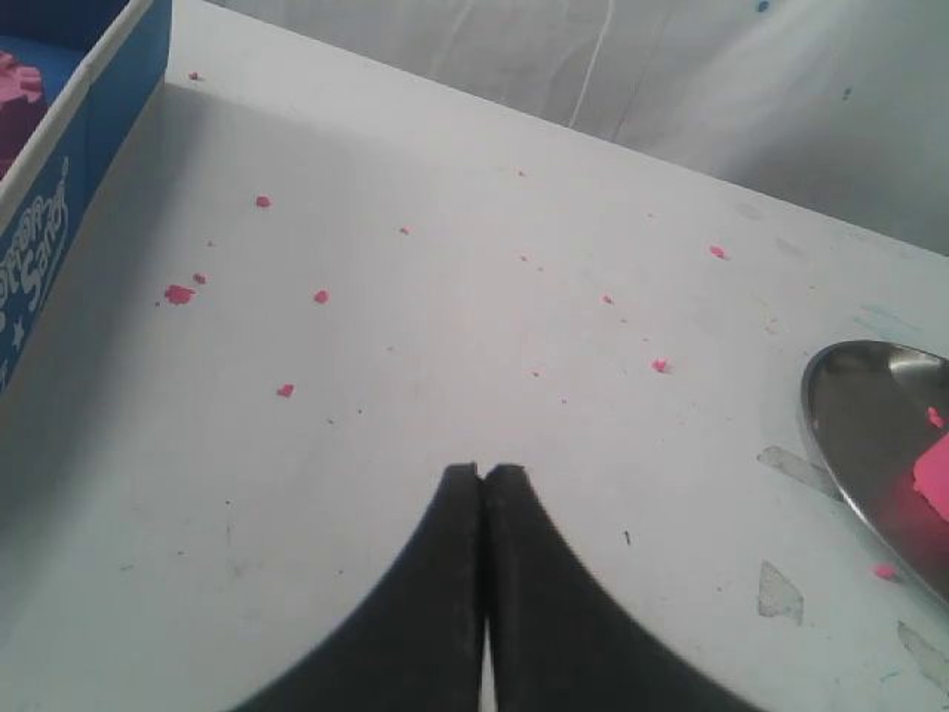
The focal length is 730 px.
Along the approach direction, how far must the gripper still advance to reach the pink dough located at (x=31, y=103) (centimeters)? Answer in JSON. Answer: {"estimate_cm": 30.8}
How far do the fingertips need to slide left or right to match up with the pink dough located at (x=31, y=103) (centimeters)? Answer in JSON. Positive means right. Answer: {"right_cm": -23.7}
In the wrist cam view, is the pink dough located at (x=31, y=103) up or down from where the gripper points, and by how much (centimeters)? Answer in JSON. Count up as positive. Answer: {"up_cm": 4.4}
